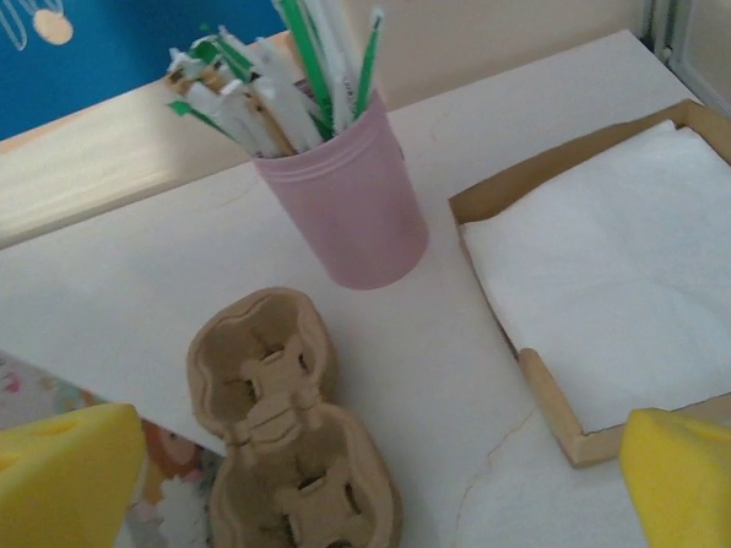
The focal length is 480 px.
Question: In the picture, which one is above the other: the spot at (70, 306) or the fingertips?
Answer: the spot at (70, 306)

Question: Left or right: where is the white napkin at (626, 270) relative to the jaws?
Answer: right

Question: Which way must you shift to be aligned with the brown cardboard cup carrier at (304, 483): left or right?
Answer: left

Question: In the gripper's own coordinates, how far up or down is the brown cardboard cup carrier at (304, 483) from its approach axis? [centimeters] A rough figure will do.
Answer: down 21

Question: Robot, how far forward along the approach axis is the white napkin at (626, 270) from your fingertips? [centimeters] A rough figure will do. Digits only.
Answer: 23

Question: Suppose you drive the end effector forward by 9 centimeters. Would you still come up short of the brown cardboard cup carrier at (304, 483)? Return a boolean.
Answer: true

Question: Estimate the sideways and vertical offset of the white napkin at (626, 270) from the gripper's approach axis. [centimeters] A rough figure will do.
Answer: right 17, down 9

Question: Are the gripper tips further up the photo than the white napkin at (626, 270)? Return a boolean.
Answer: false

